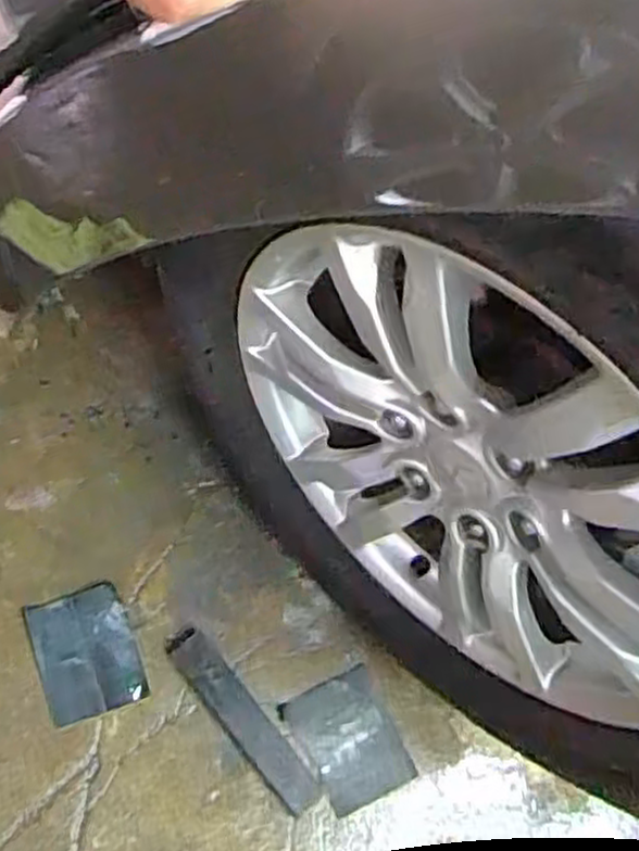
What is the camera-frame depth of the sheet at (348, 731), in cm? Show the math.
Opposite edges: (318, 684), (378, 799)
Real span parallel to the image plane ≈ 15.4 cm
Span in pixels = √((378 - 318)² + (799 - 684)²) = 130 px
Focal length ≈ 830 px
Distance = focal length · real span / span in pixels = 830 · 15.4 / 130 = 98.3 cm
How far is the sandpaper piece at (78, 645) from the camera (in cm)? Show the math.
Opposite edges: (65, 594), (104, 714)
Real span parallel to the image plane ≈ 14.7 cm
Span in pixels = √((104 - 65)² + (714 - 594)²) = 126 px
Distance = focal length · real span / span in pixels = 830 · 14.7 / 126 = 96.8 cm
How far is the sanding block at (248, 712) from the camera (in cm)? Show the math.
Opposite edges: (176, 634), (310, 806)
Real span parallel to the image plane ≈ 25.4 cm
Span in pixels = √((310 - 176)² + (806 - 634)²) = 218 px
Distance = focal length · real span / span in pixels = 830 · 25.4 / 218 = 96.7 cm
